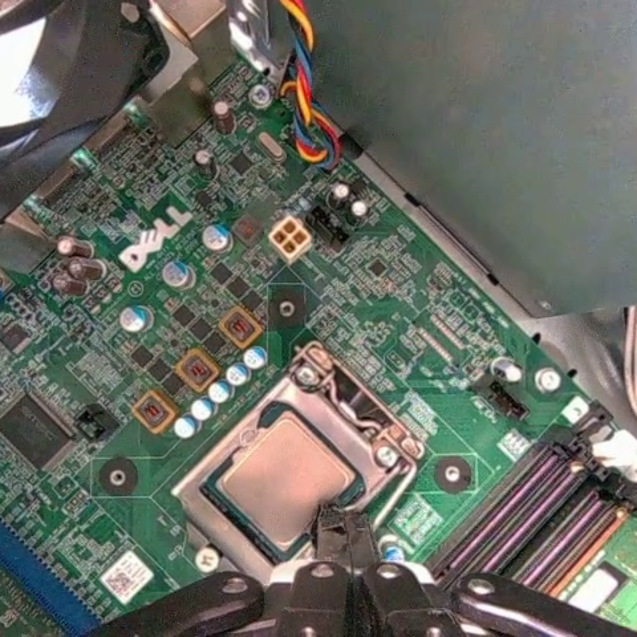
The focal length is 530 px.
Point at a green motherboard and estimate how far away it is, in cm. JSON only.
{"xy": [374, 292], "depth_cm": 17.4}
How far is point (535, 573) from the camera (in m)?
0.163
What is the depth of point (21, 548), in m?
0.162
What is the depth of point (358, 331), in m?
0.173
